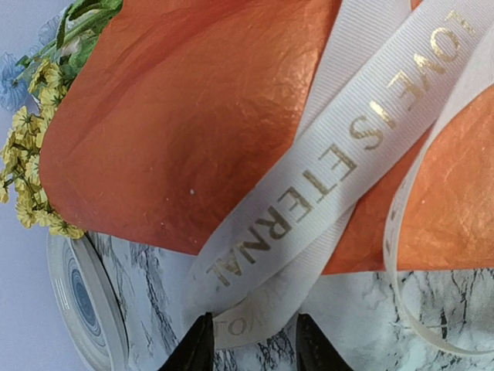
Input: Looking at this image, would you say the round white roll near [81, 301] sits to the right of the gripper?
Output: Nope
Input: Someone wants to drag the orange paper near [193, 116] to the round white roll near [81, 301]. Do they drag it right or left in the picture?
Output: Left
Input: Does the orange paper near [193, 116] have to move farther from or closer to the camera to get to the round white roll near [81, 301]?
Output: Farther
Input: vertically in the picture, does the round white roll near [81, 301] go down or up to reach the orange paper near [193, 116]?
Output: Up
